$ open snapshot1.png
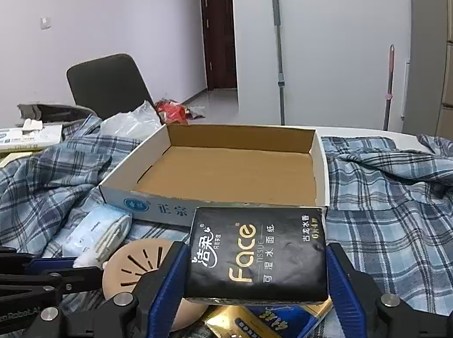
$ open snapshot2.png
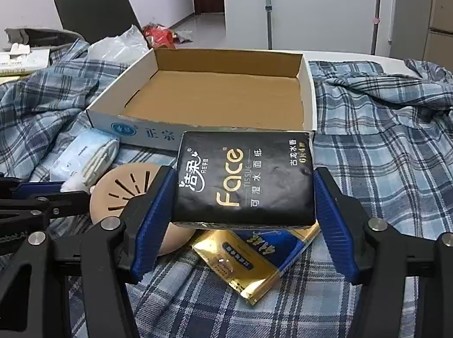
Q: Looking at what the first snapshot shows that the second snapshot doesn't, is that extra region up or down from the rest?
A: Up.
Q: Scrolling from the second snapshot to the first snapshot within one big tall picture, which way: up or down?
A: Up.
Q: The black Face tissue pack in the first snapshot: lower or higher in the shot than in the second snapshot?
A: Lower.
